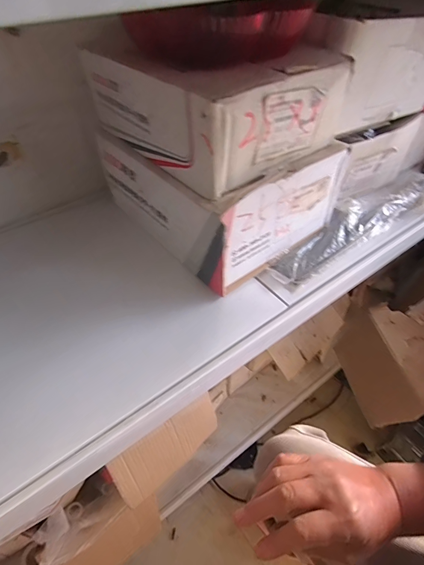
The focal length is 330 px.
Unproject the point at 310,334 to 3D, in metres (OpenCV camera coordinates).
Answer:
(0.212, 0.112, 0.712)

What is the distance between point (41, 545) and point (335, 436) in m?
0.712

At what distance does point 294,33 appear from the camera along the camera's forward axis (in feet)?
1.077

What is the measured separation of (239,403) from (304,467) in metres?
0.522

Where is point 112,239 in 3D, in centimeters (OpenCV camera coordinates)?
(-18.3, -8.0, 60.5)

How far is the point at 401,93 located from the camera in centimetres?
46.9

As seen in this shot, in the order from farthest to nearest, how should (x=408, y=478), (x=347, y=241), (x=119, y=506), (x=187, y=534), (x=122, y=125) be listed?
(x=187, y=534) > (x=119, y=506) > (x=347, y=241) > (x=122, y=125) > (x=408, y=478)

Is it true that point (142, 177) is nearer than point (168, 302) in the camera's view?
Yes

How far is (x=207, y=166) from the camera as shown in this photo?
1.042ft

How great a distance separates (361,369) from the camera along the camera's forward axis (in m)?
0.656

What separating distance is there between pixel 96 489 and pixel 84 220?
1.664 feet

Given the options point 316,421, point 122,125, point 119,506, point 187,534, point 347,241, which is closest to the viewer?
point 122,125

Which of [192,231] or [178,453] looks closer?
[192,231]

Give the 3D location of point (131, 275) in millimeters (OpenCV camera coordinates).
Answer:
(-154, -14, 631)

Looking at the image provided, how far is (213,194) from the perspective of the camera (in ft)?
1.109

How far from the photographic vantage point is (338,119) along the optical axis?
0.407 m

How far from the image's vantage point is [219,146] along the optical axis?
302 millimetres

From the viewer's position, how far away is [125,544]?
23.00 inches

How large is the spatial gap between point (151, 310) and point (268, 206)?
1.137 feet

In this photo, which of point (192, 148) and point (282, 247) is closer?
point (192, 148)

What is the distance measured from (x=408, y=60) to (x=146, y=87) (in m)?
0.347

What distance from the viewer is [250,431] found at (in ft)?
2.584

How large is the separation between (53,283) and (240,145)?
44.1 centimetres
